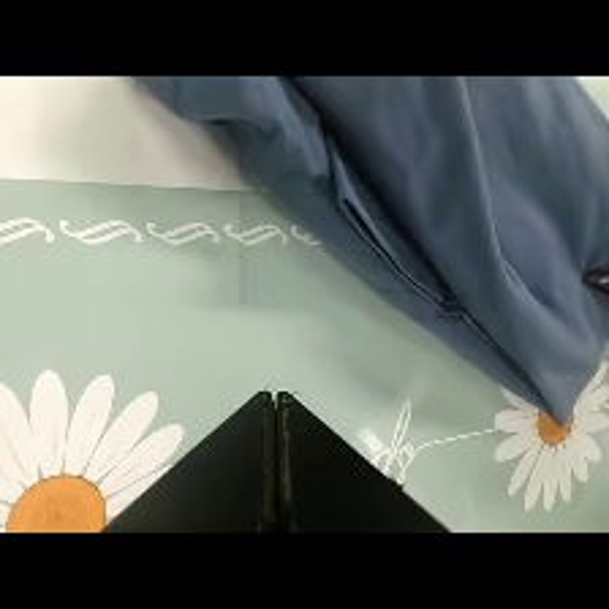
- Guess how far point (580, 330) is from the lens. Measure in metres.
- 0.391 metres
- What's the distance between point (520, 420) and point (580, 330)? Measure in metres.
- 0.065 metres
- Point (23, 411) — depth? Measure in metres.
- 0.242 metres
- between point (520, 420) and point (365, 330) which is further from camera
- Point (520, 420)
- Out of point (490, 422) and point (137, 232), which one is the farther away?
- Point (490, 422)
